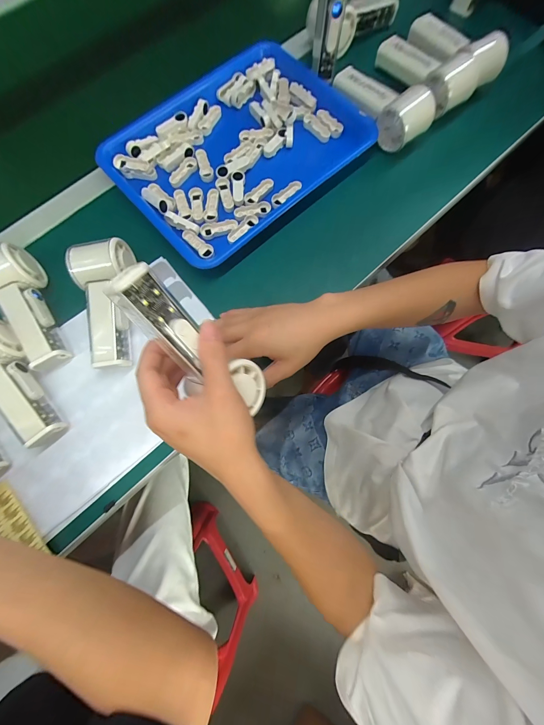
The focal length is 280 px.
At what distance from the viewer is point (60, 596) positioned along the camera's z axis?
0.692ft

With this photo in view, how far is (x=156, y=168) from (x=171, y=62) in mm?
605

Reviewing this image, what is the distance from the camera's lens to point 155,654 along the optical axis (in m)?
0.208

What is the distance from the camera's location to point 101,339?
31.6 cm

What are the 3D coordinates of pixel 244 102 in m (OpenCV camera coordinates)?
(-0.043, -0.405, 0.428)

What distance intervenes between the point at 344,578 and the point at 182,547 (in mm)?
391

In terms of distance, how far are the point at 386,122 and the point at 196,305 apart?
1.195 feet

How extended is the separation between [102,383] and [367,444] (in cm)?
38.4

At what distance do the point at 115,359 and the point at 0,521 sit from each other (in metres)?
0.209

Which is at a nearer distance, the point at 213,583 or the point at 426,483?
the point at 426,483

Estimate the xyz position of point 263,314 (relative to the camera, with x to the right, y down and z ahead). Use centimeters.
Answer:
(-1.0, -5.5, 31.4)

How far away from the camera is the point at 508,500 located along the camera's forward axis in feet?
0.722

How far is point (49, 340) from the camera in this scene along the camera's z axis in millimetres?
320

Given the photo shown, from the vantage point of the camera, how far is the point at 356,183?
16.46 inches

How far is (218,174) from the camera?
389 mm

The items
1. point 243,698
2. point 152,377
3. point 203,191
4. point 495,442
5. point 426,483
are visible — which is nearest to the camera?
point 152,377

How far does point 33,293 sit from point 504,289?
21.04 inches

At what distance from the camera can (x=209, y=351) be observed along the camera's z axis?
209 mm

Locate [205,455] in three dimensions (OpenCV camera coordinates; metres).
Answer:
(-0.051, 0.071, 0.209)

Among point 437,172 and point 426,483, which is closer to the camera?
point 426,483

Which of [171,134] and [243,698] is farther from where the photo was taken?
[243,698]

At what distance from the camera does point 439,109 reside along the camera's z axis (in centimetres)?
39.8

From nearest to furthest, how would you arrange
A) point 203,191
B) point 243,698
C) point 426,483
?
1. point 426,483
2. point 203,191
3. point 243,698
